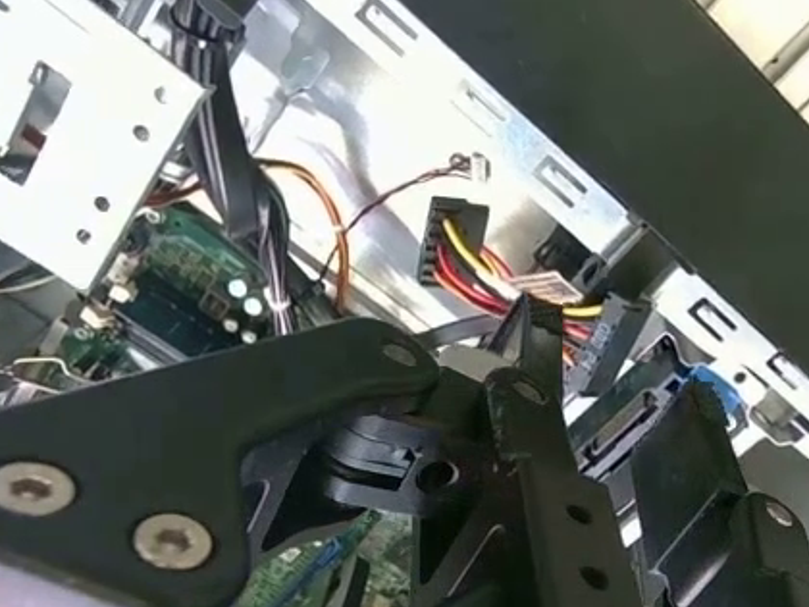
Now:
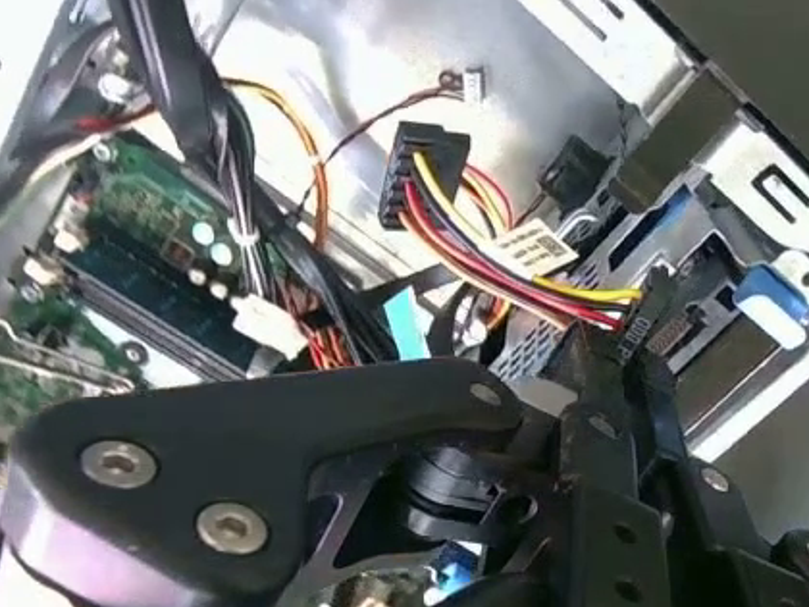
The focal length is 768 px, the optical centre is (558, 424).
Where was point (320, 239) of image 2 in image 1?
[341, 295]
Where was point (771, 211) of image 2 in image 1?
[704, 332]
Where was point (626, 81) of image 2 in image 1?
[590, 236]
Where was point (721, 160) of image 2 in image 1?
[664, 294]
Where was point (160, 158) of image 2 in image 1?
[203, 222]
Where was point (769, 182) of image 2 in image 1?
[701, 310]
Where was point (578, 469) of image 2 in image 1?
moved
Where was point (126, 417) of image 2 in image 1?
on the gripper
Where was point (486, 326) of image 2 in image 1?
hidden
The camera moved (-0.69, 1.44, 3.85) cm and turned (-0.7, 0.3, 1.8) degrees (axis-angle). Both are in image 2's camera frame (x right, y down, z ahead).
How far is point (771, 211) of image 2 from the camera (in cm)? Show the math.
Match in image 1: (704, 332)
Lens distortion: small
Corrected for the turn = (704, 332) rotated by (0.7, -0.3, -1.8) degrees = (697, 318)
Disparity in y = 318 − 211 = 107 px
Pixels from centre = 318 − 424 = -106 px
Depth = (focal length × move down − pixels from centre × move ahead) / disparity = (768 × 1.44 − (-106) × 3.85) / 107 = (1105.92 − (-408.1)) / 107 = 1514.02 / 107 = 14.1 cm
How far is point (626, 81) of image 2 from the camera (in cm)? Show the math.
Match in image 1: (590, 236)
Lens distortion: small
Corrected for the turn = (590, 236) rotated by (0.7, -0.3, -1.8) degrees = (580, 225)
Disparity in y = 225 − 81 = 144 px
Pixels from centre = 225 − 424 = -199 px
Depth = (focal length × move down − pixels from centre × move ahead) / disparity = (768 × 1.44 − (-199) × 3.85) / 144 = (1105.92 − (-766.15)) / 144 = 1872.07 / 144 = 13.0 cm
